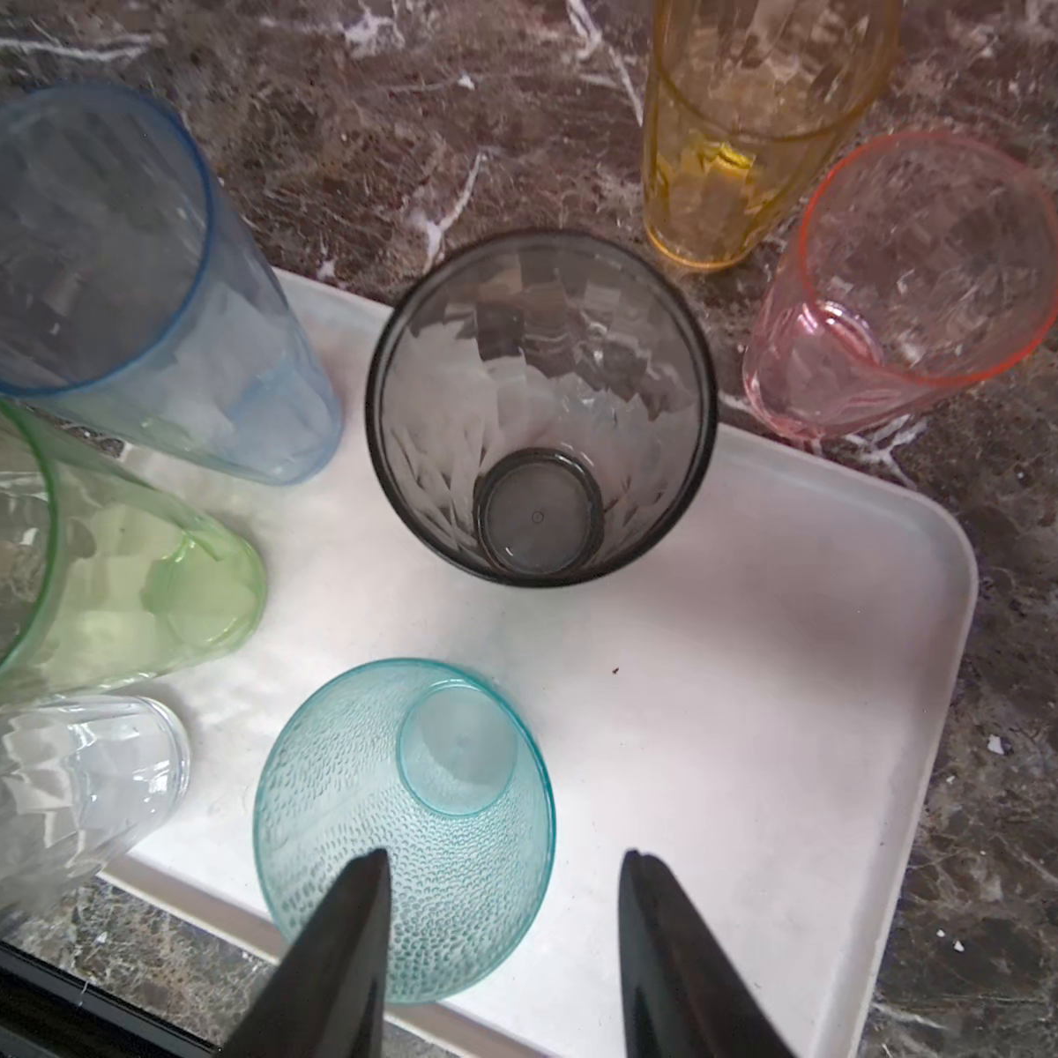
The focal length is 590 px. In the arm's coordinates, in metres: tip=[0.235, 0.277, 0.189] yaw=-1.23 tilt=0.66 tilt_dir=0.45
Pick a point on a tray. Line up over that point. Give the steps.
Tray: at (726, 689)
Where the gripper would land: (534, 746)
Offset right in the picture ~ 0.086 m
Offset up in the picture ~ 0.024 m
Picture right, in the arm's axes = (cos(yaw), sin(yaw)) = (cos(-1.23), sin(-1.23)) = (0.334, -0.942)
Picture up, in the arm's axes = (-sin(yaw), cos(yaw)) = (0.942, 0.334)
Move = offset right * picture right + offset up * picture up = 0.086 * (0.334, -0.942) + 0.024 * (0.942, 0.334) = (0.051, -0.073) m
New position = tip + move = (0.235, 0.277) + (0.051, -0.073) = (0.286, 0.204) m
Distance to move = sqrt(0.051**2 + (-0.073)**2) = 0.089 m
Lined up before the move (within 0.02 m)? 0.089 >= 0.02, so no
